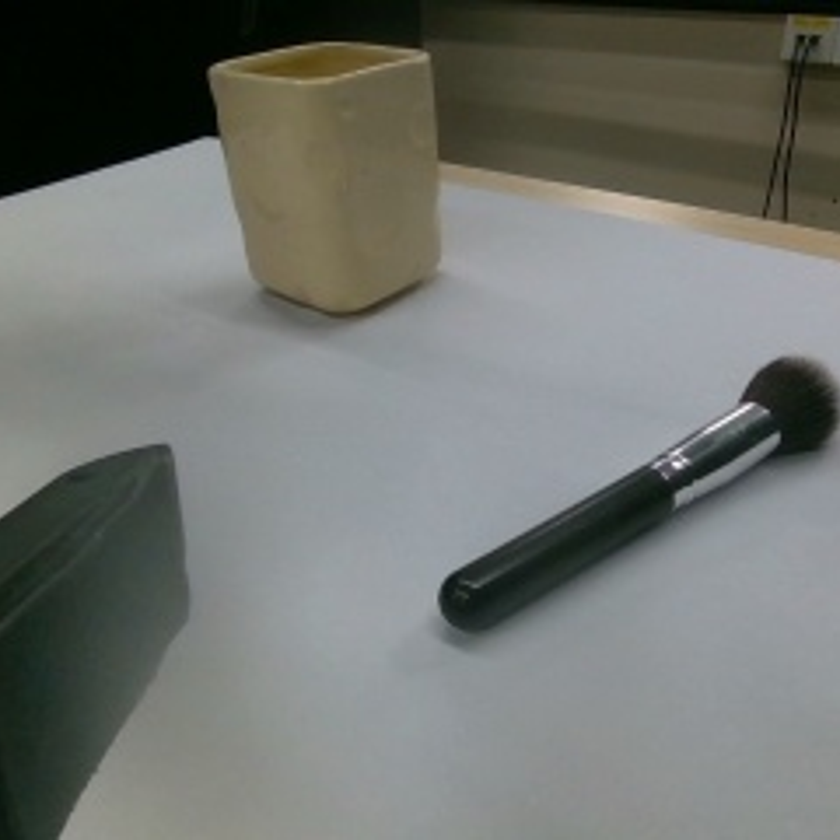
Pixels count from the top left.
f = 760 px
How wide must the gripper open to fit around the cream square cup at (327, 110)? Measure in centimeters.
9.7

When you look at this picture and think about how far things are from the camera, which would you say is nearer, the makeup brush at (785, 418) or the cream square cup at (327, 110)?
makeup brush

